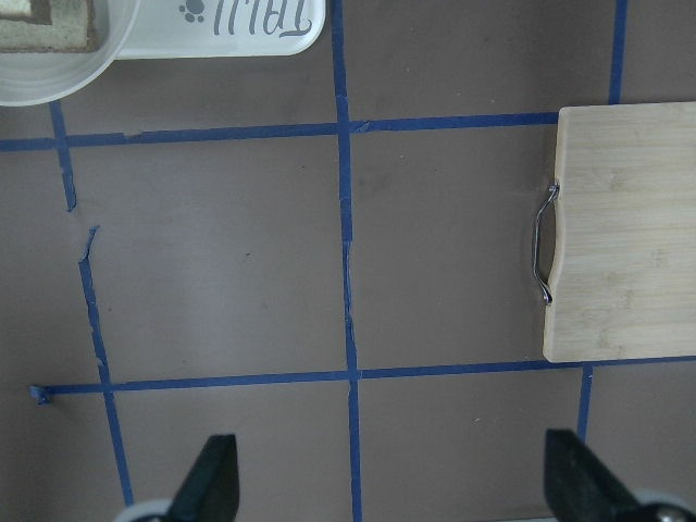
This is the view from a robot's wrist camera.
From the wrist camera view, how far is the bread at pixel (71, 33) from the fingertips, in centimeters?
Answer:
approx 35.8 centimeters
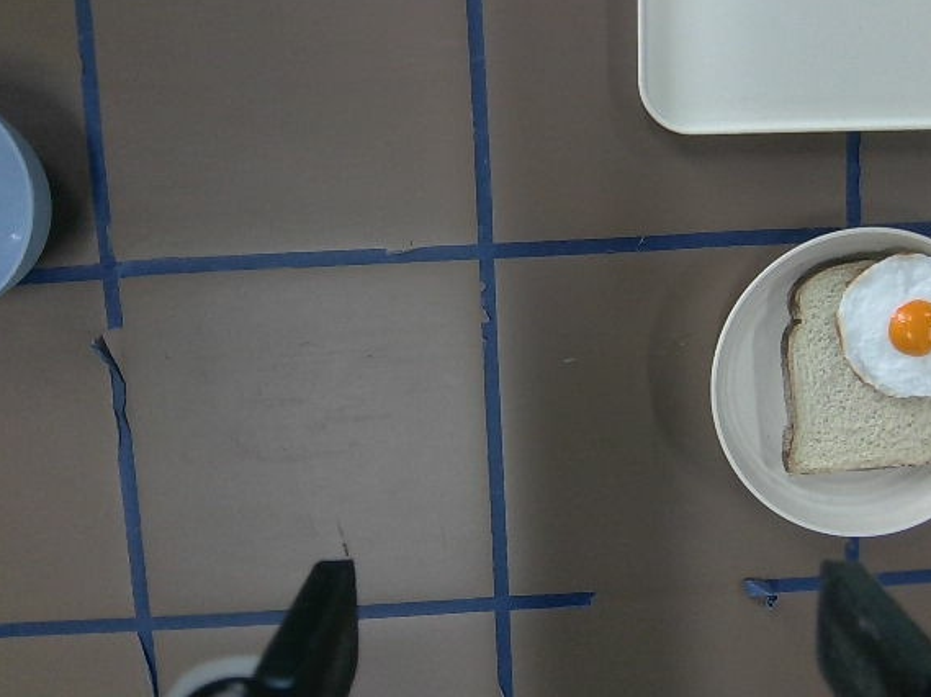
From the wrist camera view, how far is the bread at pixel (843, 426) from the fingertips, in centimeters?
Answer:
approx 38.1 centimeters
